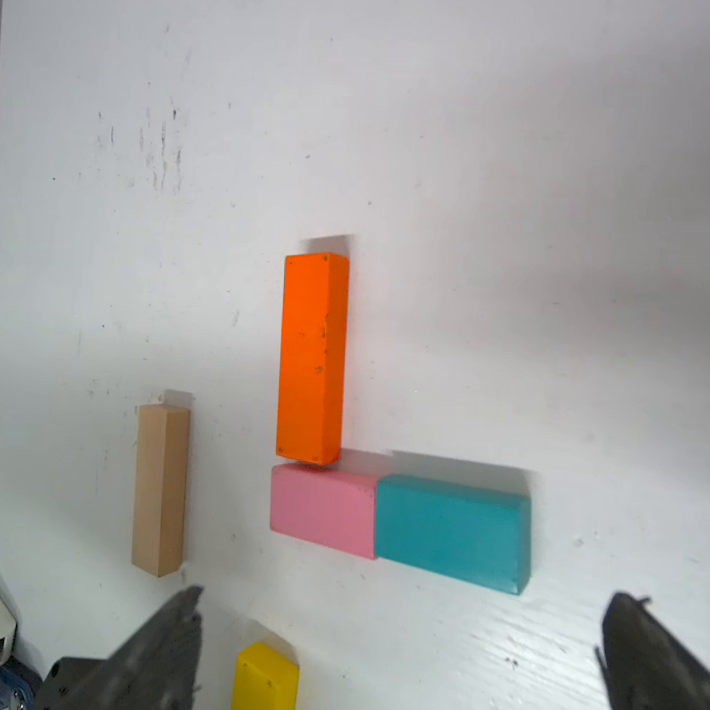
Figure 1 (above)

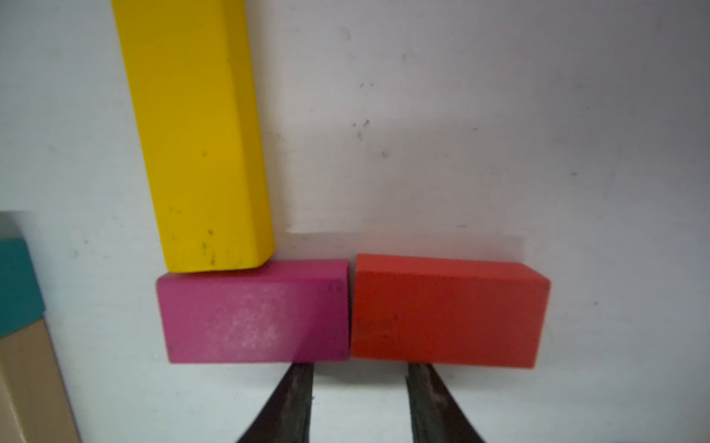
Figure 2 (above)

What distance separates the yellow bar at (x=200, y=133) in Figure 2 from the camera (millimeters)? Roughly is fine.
70mm
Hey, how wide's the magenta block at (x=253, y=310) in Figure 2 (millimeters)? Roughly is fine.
29mm
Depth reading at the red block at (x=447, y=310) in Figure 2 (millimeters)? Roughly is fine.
76mm
